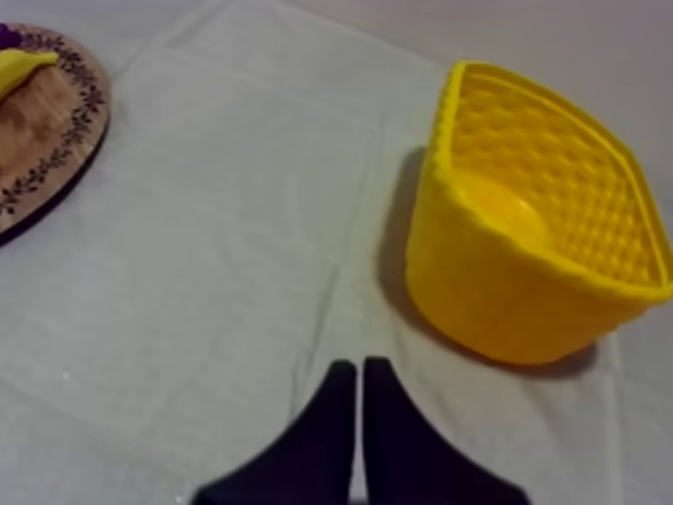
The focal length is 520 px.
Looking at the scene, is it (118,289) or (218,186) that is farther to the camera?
(218,186)

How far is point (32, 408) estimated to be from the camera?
232 millimetres

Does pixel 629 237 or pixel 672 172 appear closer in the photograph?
pixel 629 237

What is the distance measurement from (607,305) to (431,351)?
11.6 centimetres

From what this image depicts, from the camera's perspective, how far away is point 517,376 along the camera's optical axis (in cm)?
33.1

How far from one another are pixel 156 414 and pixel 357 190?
23.6 centimetres

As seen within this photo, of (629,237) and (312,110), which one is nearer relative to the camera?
(629,237)

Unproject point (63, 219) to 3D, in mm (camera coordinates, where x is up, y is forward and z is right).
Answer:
(22, 317, -184)

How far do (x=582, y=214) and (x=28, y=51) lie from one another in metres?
0.51

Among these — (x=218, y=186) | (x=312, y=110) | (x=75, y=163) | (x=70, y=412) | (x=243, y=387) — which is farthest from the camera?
(x=312, y=110)

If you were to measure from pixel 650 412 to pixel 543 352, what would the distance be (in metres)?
0.13

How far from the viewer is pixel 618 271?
345 millimetres

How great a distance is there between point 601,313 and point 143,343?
0.26 metres

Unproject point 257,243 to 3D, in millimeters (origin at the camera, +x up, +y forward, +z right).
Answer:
(6, 349, -53)

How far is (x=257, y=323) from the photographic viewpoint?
0.31m

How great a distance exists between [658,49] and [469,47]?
242mm

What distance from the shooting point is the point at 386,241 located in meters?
0.38

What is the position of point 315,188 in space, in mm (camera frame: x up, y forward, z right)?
(49, 398, -17)

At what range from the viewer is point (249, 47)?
52.0 cm

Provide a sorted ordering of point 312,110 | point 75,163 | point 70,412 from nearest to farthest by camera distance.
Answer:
point 70,412
point 75,163
point 312,110

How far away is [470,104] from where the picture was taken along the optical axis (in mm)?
403

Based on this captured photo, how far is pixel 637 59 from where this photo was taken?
53.3 cm

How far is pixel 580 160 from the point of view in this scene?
0.41 m
